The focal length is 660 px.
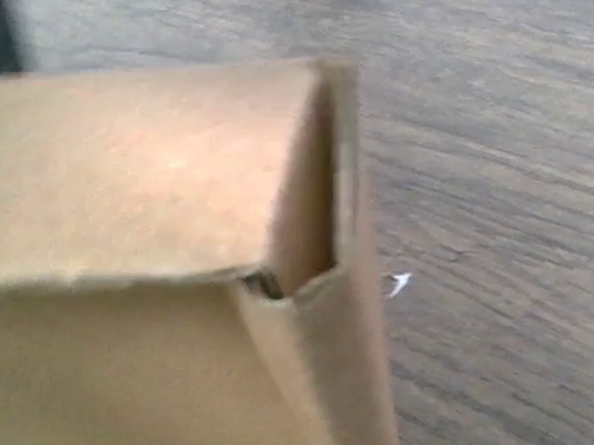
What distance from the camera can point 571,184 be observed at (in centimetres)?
23.2

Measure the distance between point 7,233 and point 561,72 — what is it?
28.4 centimetres

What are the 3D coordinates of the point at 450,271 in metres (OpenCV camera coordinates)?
(0.052, 0.017, 0.216)

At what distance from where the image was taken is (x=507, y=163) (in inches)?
9.87

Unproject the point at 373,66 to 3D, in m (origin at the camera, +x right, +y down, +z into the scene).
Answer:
(0.039, -0.078, 0.333)

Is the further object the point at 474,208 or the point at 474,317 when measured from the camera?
the point at 474,208

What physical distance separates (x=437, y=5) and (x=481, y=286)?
0.21 m

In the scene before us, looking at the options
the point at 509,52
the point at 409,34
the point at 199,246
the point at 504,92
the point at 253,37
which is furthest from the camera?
the point at 253,37

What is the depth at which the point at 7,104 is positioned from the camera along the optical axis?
0.07m

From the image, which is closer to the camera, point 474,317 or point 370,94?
point 474,317

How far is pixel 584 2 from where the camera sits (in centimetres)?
33.0

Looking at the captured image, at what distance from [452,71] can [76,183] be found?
280 mm

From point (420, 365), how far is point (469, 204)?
0.241 ft

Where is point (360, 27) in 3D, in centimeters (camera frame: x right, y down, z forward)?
(3.6, -10.7, 36.9)

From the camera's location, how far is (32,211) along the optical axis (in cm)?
5.4

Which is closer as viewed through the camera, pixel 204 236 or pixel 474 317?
pixel 204 236

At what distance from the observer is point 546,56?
30.1 centimetres

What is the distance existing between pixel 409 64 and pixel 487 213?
0.12 m

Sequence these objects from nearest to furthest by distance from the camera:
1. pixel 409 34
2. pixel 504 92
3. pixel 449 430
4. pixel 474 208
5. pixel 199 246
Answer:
pixel 199 246 < pixel 449 430 < pixel 474 208 < pixel 504 92 < pixel 409 34

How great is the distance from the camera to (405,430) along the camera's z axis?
6.89 inches

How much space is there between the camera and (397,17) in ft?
1.20

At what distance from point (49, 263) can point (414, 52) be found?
30.9 centimetres

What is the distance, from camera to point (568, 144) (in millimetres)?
249
